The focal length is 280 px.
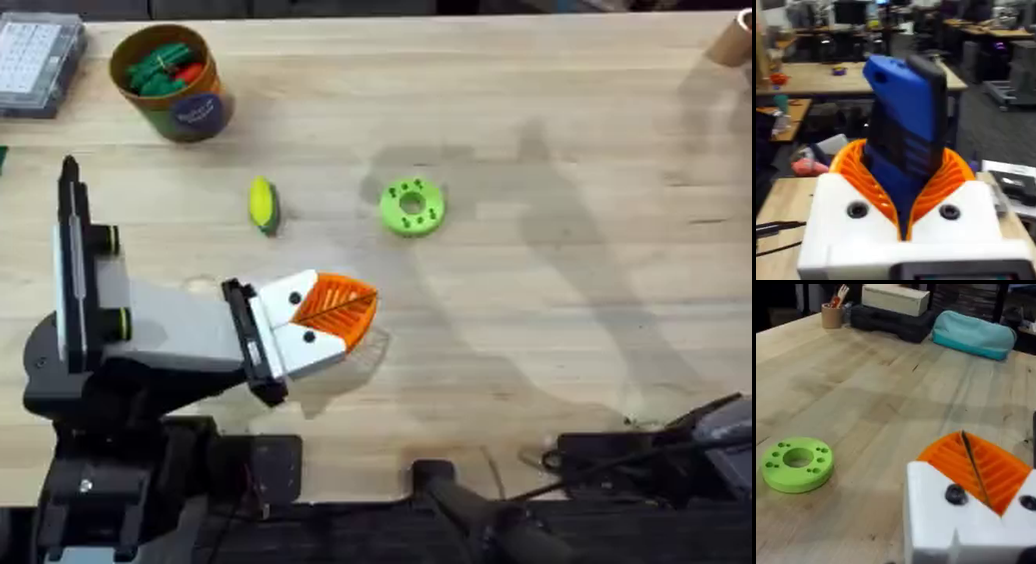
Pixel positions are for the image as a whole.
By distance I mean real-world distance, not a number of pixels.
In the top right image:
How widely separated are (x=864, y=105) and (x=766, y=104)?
131.7 cm

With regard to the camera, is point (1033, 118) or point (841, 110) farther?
point (1033, 118)

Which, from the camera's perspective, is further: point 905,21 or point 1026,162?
point 905,21

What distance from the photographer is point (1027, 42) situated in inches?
172.40

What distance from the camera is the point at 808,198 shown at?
37.11 inches

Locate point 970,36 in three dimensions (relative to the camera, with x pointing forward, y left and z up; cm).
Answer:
(571.1, -149.3, 208.0)

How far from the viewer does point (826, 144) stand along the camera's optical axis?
49.06 inches

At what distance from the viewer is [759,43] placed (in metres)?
2.205

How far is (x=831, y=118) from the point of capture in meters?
3.019

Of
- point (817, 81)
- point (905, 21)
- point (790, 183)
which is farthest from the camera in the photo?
point (905, 21)

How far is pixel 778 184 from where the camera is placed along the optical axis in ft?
3.287

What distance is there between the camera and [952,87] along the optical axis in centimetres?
236.4

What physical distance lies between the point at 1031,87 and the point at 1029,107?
11.96 inches

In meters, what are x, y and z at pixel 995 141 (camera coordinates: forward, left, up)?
(3.455, -1.199, -0.014)

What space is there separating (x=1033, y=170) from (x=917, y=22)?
6262mm

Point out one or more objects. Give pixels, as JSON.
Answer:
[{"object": "blue screwdriver", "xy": [902, 93]}]

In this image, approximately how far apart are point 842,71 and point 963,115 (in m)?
2.097

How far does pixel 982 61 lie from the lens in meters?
5.012
